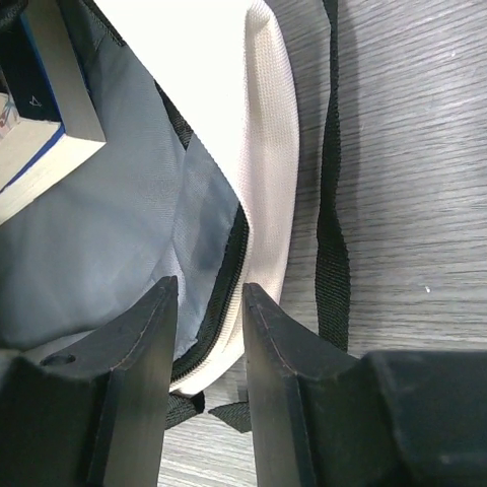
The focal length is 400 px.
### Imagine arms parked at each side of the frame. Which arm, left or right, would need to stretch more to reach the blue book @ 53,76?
right

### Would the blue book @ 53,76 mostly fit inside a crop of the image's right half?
no

